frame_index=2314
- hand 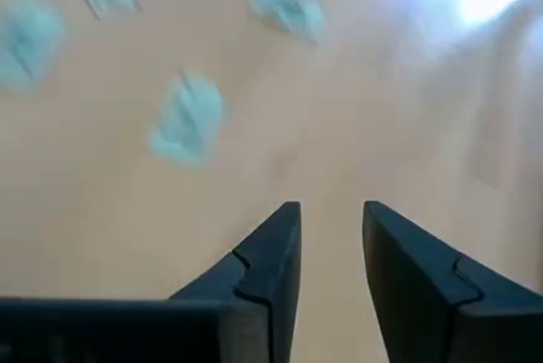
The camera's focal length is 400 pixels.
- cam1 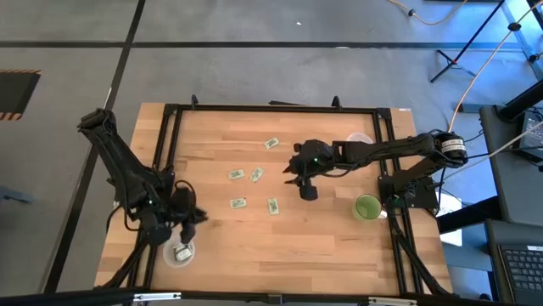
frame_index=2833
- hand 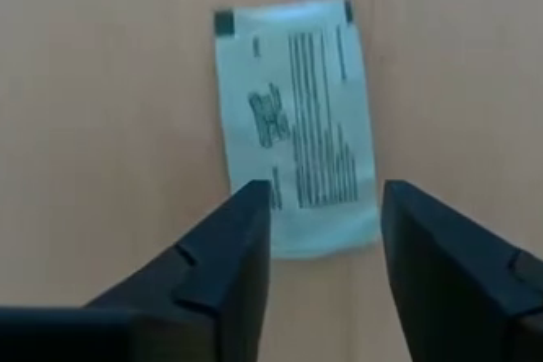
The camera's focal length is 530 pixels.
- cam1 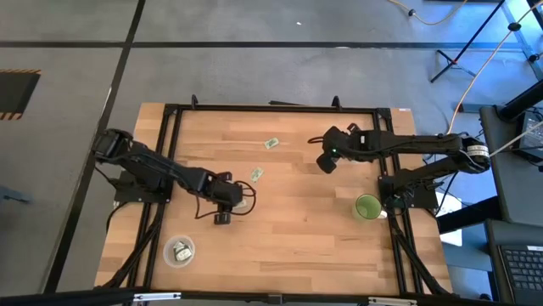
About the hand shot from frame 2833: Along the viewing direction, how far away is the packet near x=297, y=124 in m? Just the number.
0.127
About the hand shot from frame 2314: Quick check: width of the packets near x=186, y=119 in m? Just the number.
0.040
